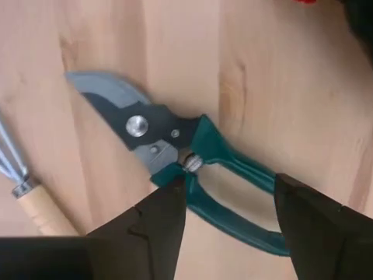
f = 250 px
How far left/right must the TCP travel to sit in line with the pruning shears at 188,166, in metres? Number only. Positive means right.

-0.022

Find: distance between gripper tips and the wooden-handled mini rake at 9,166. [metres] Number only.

0.157

